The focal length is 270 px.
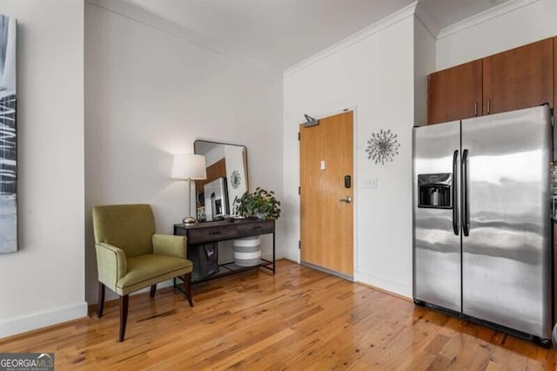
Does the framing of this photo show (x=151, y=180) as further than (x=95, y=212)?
Yes

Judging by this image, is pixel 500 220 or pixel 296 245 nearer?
pixel 500 220

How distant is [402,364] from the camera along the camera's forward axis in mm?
1706

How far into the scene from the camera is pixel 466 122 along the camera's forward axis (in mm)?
2213

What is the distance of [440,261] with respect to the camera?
7.65ft

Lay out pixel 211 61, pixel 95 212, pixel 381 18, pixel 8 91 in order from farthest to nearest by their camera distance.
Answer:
pixel 211 61, pixel 381 18, pixel 95 212, pixel 8 91

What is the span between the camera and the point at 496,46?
2697mm

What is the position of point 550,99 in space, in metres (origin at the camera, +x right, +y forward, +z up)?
(2.17, 2.14, 0.68)

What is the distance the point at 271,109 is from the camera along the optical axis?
159 inches

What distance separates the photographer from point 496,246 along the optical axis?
2049 millimetres

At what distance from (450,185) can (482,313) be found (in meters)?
1.03

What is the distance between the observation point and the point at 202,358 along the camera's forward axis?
176 cm

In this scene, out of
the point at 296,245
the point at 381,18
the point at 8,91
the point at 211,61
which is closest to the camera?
the point at 8,91

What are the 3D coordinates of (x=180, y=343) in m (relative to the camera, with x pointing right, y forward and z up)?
(-0.70, 1.92, -1.13)

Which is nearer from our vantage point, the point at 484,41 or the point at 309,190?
the point at 484,41

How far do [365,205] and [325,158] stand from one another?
0.83m

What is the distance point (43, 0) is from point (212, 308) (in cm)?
289

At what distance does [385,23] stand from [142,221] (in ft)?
10.7

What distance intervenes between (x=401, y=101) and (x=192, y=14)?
7.65 ft

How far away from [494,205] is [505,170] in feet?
0.92

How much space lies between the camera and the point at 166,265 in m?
2.27

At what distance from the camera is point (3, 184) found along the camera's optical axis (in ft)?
6.29

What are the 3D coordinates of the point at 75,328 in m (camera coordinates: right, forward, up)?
(-1.59, 2.10, -1.12)
